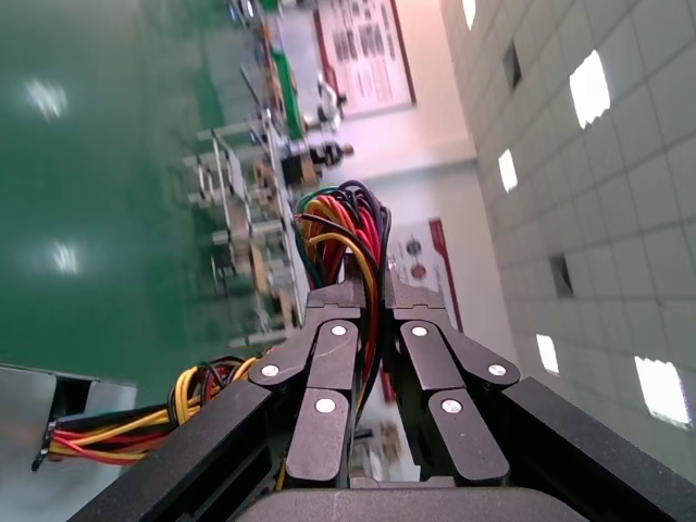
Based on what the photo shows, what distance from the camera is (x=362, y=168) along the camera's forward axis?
733.6 centimetres

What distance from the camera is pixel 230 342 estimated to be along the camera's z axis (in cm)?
394.7

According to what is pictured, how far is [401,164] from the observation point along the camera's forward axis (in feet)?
23.962

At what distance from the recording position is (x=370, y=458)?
6432mm

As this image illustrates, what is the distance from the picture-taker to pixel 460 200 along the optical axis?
24.084ft

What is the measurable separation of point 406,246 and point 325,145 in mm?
1965

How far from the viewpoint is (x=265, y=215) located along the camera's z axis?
4.202 m

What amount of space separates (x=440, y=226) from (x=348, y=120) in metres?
2.171

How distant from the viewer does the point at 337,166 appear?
24.028 ft

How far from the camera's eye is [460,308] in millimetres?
7275

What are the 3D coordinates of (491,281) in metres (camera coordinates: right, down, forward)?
(2.181, 0.310, 7.296)

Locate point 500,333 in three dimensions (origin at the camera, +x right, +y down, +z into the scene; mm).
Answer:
(2321, 1104, 7253)

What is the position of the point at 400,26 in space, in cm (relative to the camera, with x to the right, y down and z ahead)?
(80.2, -358.7, 728.6)

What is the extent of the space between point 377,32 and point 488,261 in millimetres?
3906

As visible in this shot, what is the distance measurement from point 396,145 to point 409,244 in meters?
1.531

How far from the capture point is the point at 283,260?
162.83 inches

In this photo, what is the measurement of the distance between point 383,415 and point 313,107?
4682mm
